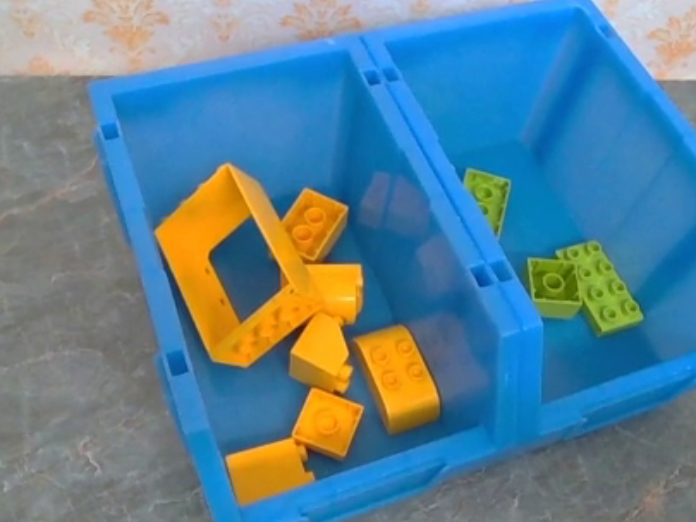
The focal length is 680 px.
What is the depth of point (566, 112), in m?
0.45
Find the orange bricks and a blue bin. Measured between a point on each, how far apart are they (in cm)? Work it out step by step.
Orange bricks: at (390, 375), depth ≈ 38.5 cm
Blue bin: at (358, 42), depth ≈ 37.7 cm
Gap in the image plane ≈ 18.8 cm
Depth gap = 38.5 - 37.7 = 0.8 cm
Straight-line distance = sqrt(gap in the image plane^2 + depth gap^2) = sqrt(18.8^2 + 0.8^2) = 18.8 cm
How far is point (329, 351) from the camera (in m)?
0.38
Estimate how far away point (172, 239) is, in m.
0.41
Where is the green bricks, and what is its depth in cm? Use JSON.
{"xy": [598, 287], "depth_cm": 43.2}
